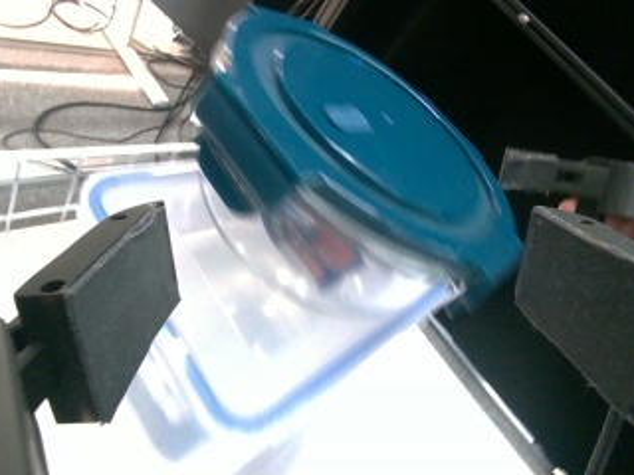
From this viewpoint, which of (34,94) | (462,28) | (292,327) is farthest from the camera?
(34,94)

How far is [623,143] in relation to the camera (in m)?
1.066

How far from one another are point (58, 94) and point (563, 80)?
1637 mm

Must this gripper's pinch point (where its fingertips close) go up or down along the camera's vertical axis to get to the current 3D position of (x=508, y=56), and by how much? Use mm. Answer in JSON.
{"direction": "up", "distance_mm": 504}

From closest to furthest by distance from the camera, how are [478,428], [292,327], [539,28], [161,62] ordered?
[292,327], [478,428], [539,28], [161,62]

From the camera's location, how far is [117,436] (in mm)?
346

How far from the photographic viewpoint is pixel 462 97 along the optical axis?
4.203ft

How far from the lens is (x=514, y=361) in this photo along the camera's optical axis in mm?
1107

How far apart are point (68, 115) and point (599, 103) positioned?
1.648 metres

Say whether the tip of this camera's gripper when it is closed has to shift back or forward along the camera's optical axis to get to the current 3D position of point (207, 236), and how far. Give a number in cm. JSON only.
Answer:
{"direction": "forward", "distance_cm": 8.3}

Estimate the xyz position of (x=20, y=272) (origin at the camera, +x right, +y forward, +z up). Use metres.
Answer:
(-0.273, 0.395, -0.032)

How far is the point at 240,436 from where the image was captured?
146mm

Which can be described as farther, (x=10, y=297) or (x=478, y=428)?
(x=478, y=428)

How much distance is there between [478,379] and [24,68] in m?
1.753

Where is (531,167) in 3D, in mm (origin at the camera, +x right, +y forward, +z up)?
(135, 269, 44)

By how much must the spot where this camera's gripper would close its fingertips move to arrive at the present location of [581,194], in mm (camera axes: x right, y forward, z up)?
(161, 160, 22)

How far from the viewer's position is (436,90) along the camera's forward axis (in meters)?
1.321

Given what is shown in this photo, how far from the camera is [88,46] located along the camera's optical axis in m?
1.766

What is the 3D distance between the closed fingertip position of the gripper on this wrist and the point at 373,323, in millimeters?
116

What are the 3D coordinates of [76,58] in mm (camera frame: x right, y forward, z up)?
(-957, 1703, 713)

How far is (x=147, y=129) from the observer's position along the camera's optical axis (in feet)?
5.508

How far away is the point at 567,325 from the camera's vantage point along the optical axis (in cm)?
8.8

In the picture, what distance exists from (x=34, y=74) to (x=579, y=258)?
188.8 centimetres

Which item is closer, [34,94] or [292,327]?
[292,327]

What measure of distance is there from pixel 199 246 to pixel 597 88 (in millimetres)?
1251

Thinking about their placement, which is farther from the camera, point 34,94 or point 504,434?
point 34,94

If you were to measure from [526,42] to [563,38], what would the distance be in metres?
0.091
